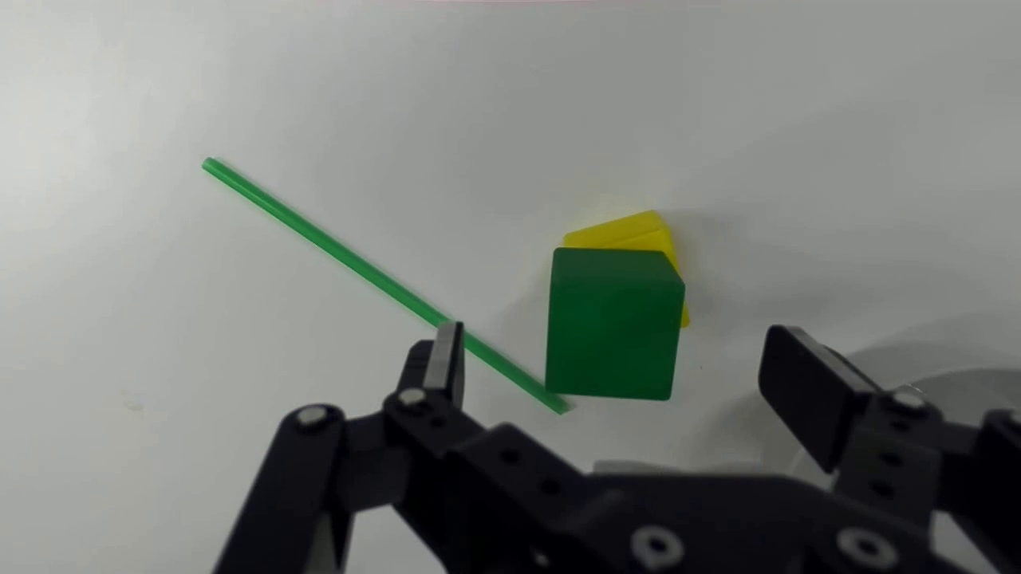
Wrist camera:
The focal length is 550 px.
From the viewpoint of the camera, is the yellow block at pixel <636, 232> to the right or left of the green straw?
right
Going by the photo, to move the green straw to where the green block at pixel <615, 288> is, would you go right or left?
right
Can you tell me if the green block at pixel <615, 288> is too wide for a gripper that opens to 2.5 cm? Answer yes or no.
yes
compared to the green block at pixel <615, 288>, is the green straw closer to or farther from the camera?
farther
Hey, in this wrist-cam shot, is the green straw down or up from the green block at pixel <615, 288>?
up
